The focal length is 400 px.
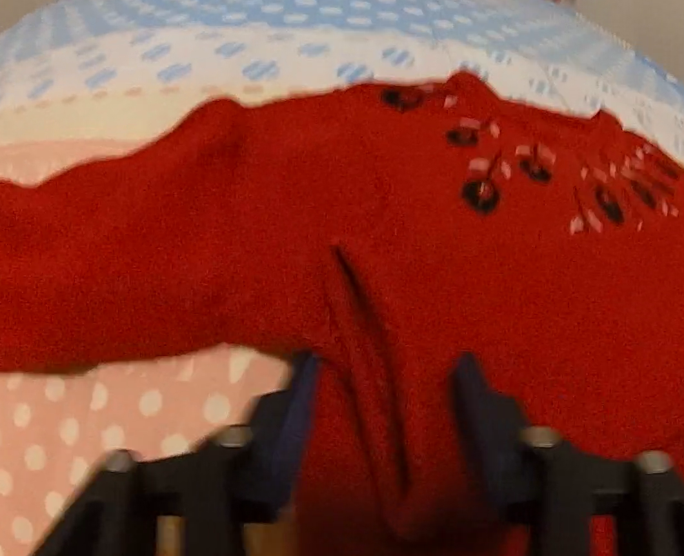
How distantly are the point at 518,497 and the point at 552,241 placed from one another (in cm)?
13.9

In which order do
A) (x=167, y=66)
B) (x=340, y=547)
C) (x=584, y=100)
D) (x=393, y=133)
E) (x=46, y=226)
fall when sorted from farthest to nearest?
(x=584, y=100)
(x=167, y=66)
(x=393, y=133)
(x=46, y=226)
(x=340, y=547)

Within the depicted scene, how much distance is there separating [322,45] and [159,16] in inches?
10.52

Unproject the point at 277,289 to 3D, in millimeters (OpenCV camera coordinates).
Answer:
(-23, 4, 139)

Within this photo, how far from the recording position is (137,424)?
11.4cm

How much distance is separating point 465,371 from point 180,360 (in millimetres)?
95

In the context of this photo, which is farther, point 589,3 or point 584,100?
point 589,3

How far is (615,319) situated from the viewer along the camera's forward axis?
0.138 meters

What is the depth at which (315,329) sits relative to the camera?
0.423 ft

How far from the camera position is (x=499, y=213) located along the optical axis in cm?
17.7

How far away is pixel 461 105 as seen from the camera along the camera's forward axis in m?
0.248

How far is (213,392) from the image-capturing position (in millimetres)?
123

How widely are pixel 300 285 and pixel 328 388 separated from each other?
39mm

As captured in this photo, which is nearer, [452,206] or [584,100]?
[452,206]

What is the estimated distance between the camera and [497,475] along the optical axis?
0.223 ft

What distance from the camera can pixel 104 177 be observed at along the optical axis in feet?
0.587

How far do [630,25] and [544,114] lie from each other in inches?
75.79

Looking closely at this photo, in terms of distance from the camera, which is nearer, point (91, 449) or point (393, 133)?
point (91, 449)

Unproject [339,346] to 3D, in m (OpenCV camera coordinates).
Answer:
(-0.001, 0.022, 0.127)

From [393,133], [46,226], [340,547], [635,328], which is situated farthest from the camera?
[393,133]

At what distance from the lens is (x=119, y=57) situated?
0.286 meters

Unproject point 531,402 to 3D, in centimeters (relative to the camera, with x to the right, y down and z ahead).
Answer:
(6.0, 4.1, 11.3)

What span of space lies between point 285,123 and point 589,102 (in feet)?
1.015
